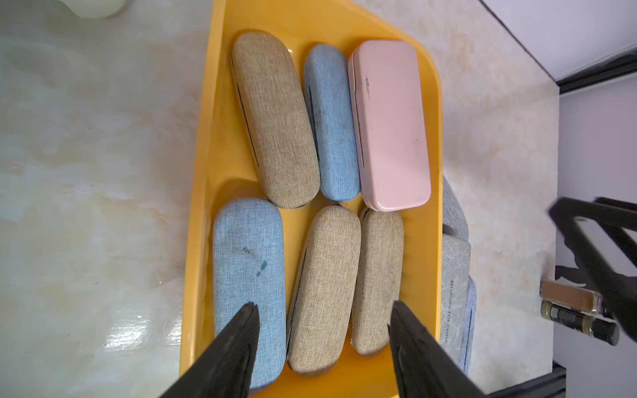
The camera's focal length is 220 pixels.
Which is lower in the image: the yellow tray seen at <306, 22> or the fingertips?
The fingertips.
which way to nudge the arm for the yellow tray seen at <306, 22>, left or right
Left.
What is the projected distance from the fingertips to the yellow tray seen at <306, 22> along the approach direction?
20.3 centimetres.
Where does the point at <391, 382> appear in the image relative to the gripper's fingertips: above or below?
Below.
